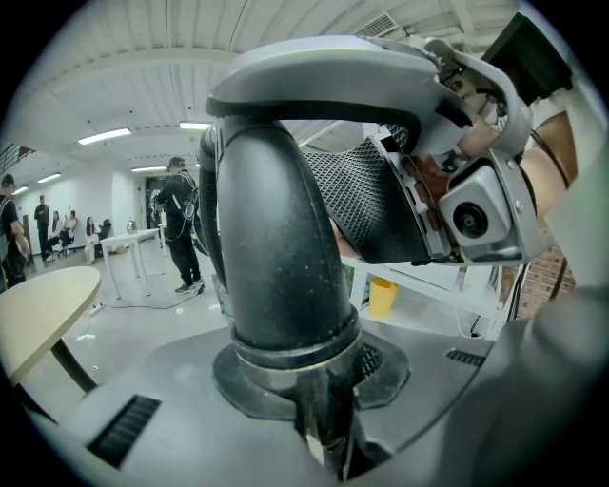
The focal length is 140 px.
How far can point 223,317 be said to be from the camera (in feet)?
3.843

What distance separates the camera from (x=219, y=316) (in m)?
1.175

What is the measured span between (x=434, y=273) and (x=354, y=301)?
0.659 metres

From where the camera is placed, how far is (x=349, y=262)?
1.160 meters

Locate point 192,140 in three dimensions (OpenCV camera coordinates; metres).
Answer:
(-2.915, -2.599, 2.554)

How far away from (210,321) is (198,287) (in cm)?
68.8

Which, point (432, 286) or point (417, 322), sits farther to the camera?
point (417, 322)

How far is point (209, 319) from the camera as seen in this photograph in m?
1.114

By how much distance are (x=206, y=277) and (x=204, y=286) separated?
34.9 centimetres

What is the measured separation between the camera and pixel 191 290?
145.0cm

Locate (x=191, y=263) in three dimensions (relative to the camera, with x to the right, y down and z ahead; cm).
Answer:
(-149.5, 26.2, 153.4)

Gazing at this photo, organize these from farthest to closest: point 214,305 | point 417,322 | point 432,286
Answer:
point 214,305 → point 417,322 → point 432,286

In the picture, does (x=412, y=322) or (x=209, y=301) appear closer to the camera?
(x=412, y=322)

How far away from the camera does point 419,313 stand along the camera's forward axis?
3.294 feet

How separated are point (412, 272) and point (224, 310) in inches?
61.15

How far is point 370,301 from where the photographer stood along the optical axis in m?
1.065

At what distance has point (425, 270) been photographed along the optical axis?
717 millimetres
